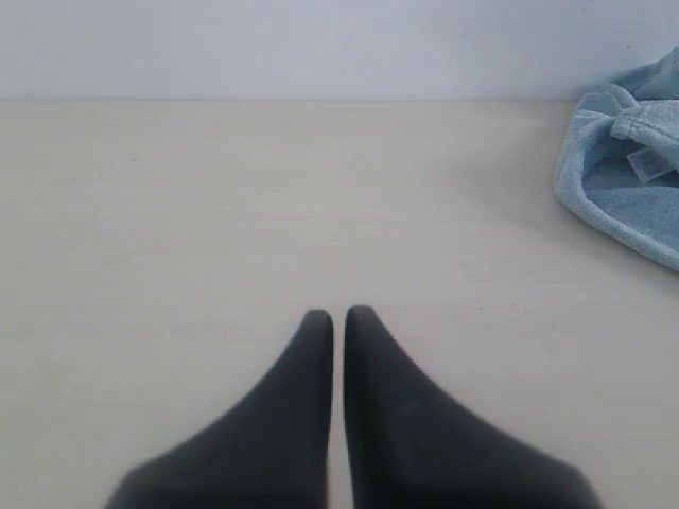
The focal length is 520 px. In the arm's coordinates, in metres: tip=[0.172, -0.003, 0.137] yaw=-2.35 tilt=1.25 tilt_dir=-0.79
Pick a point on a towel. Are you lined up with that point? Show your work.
Towel: at (626, 180)
Where the gripper would land if it went straight down: below the image
Offset right in the image ~ 0.259 m
Offset up in the image ~ 0.317 m
Image right, in the arm's axes = (cos(yaw), sin(yaw)) = (cos(-2.35), sin(-2.35)) = (-0.703, -0.711)
Image up, in the arm's axes = (-sin(yaw), cos(yaw)) = (0.711, -0.703)
Move = offset right * image right + offset up * image up = 0.259 * (-0.703, -0.711) + 0.317 * (0.711, -0.703) = (0.043, -0.407) m
Target = tip + move = (0.172, -0.003) + (0.043, -0.407) = (0.215, -0.410) m
Distance to move = sqrt(0.043**2 + (-0.407)**2) = 0.409 m
Lined up (within 0.02 m)? 0.409 >= 0.02, so no
